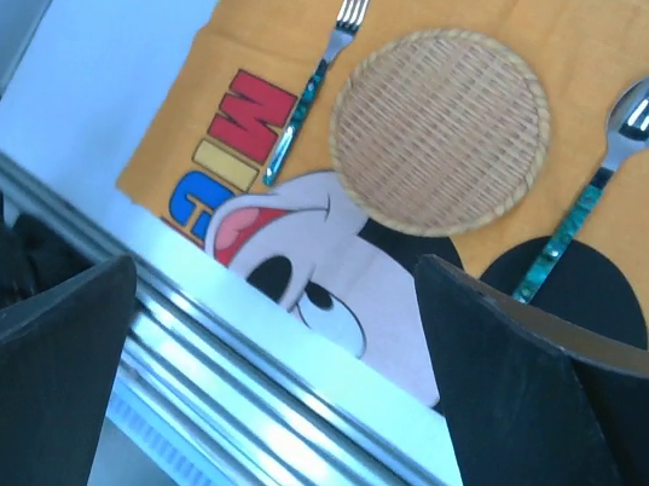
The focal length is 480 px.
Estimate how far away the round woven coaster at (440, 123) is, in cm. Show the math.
Actual size ≈ 17.7 cm
Edges: (335, 167), (543, 97)
Size in pixels = √((543 - 335)² + (167 - 97)²) = 219 px
Distance = focal length × actual size / size in pixels = 480 × 17.7 / 219 = 38.8 cm
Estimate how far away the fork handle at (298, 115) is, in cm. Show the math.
Actual size ≈ 13.3 cm
Edges: (265, 184), (325, 61)
Size in pixels = √((325 - 265)² + (184 - 61)²) = 137 px
Distance = focal length × actual size / size in pixels = 480 × 13.3 / 137 = 46.6 cm
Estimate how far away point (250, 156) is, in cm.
47.6
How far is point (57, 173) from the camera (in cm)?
56.5
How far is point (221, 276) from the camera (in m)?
0.470
